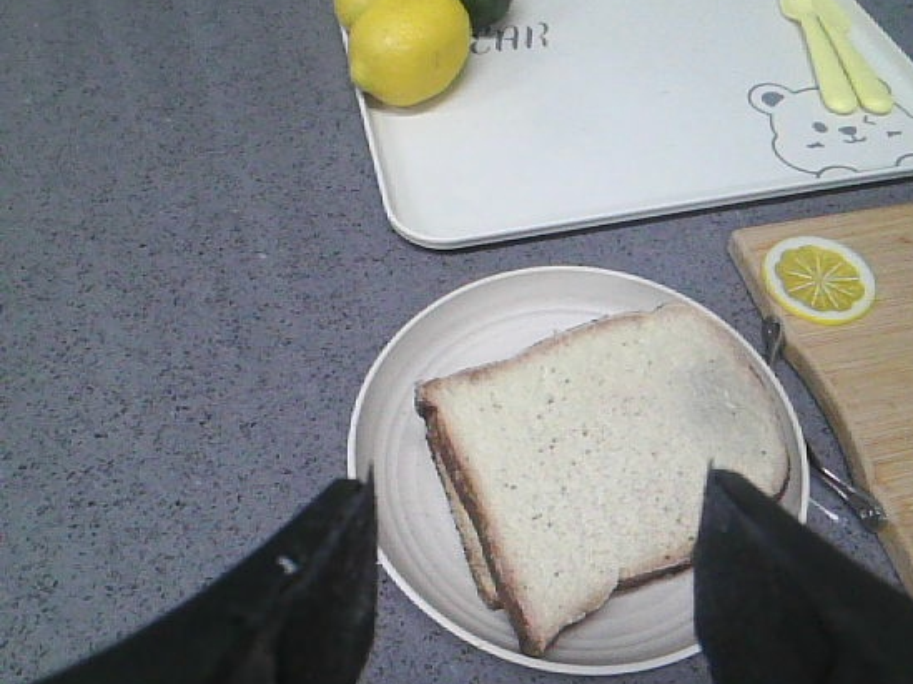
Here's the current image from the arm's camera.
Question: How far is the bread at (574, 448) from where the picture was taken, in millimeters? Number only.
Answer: 346

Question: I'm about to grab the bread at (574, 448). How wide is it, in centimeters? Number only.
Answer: 15.3

